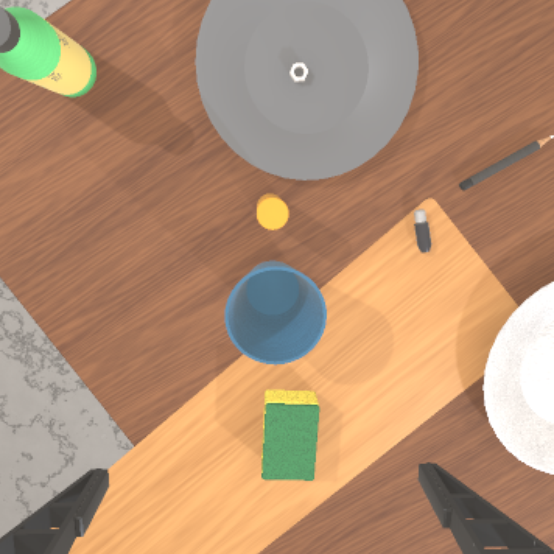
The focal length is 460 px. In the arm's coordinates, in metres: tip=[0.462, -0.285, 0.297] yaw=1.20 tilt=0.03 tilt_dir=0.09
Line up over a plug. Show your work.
Plug: at (422, 231)
Going straight down, the gripper lands at: (260, 270)
Error right in the image ≈ 0.171 m
Error up in the image ≈ 0.030 m
Image right, in the arm's axes = (cos(yaw), sin(yaw)) = (cos(1.20), sin(1.20)) = (0.362, 0.932)
Image up, in the arm's axes = (-sin(yaw), cos(yaw)) = (-0.932, 0.362)
Move = error right × image right + error up × image up = 0.171 × (0.362, 0.932) + 0.030 × (-0.932, 0.362) = (0.034, 0.170) m
Goal = tip + move = (0.462, -0.285) + (0.034, 0.170) = (0.496, -0.115) m
Length of the move = √(0.034² + 0.170²) = 0.173 m
Lined up before the move (within 0.02 m)? 0.173 ≥ 0.02, so no
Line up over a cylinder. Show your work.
Cylinder: at (271, 212)
Going straight down, the gripper lands at: (260, 270)
Error right in the image ≈ 0.010 m
Error up in the image ≈ 0.055 m
Image right, in the arm's axes = (cos(yaw), sin(yaw)) = (cos(1.20), sin(1.20)) = (0.362, 0.932)
Image up, in the arm's axes = (-sin(yaw), cos(yaw)) = (-0.932, 0.362)
Move = error right × image right + error up × image up = 0.010 × (0.362, 0.932) + 0.055 × (-0.932, 0.362) = (-0.048, 0.029) m
Goal = tip + move = (0.462, -0.285) + (-0.048, 0.029) = (0.414, -0.256) m
Length of the move = √((-0.048)² + 0.029²) = 0.056 m
Lined up before the move (within 0.02 m)? 0.056 ≥ 0.02, so no
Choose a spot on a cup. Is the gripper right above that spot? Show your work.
Cup: at (276, 313)
Going straight down, the gripper lands at: (260, 270)
Error right in the image ≈ 0.017 m
Error up in the image ≈ -0.062 m
Image right, in the arm's axes = (cos(yaw), sin(yaw)) = (cos(1.20), sin(1.20)) = (0.362, 0.932)
Image up, in the arm's axes = (-sin(yaw), cos(yaw)) = (-0.932, 0.362)
Move = error right × image right + error up × image up = 0.017 × (0.362, 0.932) + (-0.062) × (-0.932, 0.362) = (0.064, -0.007) m
Goal = tip + move = (0.462, -0.285) + (0.064, -0.007) = (0.526, -0.292) m
Length of the move = √(0.064² + (-0.007)²) = 0.064 m
Lined up (within 0.02 m)? 0.064 ≥ 0.02, so no
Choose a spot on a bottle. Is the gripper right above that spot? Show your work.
Bottle: at (31, 49)
Going straight down, the gripper lands at: (260, 270)
Error right in the image ≈ -0.171 m
Error up in the image ≈ 0.179 m
Image right, in the arm's axes = (cos(yaw), sin(yaw)) = (cos(1.20), sin(1.20)) = (0.362, 0.932)
Image up, in the arm's axes = (-sin(yaw), cos(yaw)) = (-0.932, 0.362)
Move = error right × image right + error up × image up = -0.171 × (0.362, 0.932) + 0.179 × (-0.932, 0.362) = (-0.229, -0.095) m
Goal = tip + move = (0.462, -0.285) + (-0.229, -0.095) = (0.233, -0.380) m
Length of the move = √((-0.229)² + (-0.095)²) = 0.248 m
Lined up (within 0.02 m)? 0.248 ≥ 0.02, so no
